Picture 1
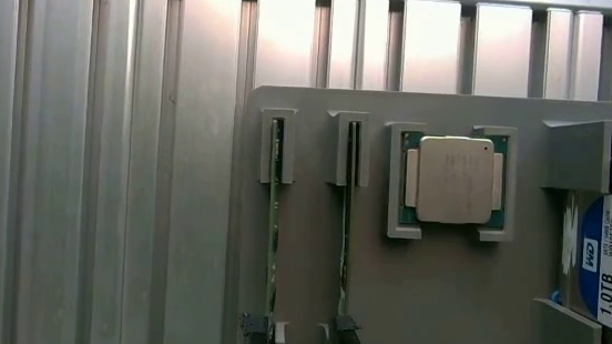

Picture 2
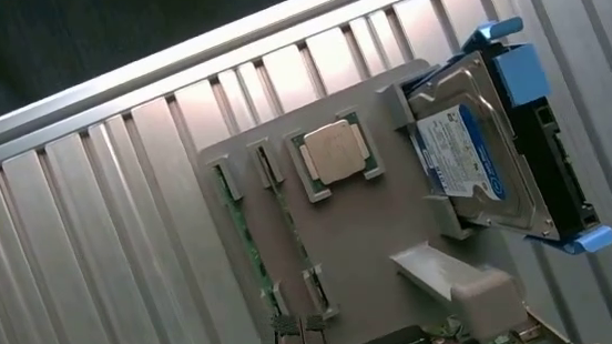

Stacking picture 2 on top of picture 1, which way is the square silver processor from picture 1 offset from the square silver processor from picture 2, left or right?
right
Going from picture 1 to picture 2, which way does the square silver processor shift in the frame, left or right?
left
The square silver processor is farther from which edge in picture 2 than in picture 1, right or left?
right
